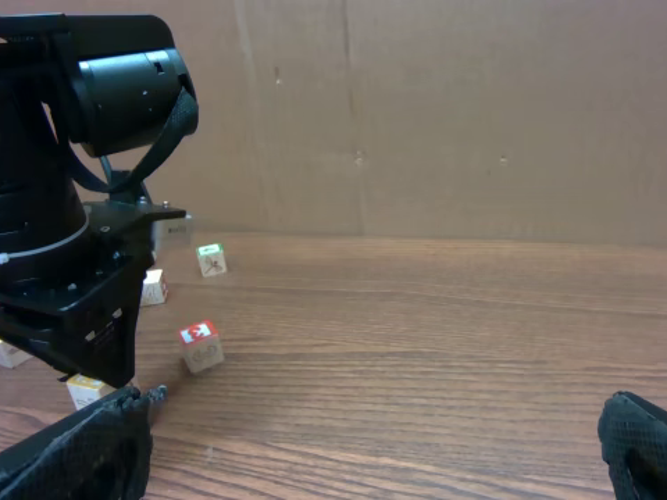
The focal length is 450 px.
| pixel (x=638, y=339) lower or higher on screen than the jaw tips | higher |
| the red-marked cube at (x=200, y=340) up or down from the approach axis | down |
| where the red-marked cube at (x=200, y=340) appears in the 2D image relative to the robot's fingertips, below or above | above |
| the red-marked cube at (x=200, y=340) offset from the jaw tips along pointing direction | 25.1 centimetres |
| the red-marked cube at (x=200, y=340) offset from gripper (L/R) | 16.4 centimetres to the left |
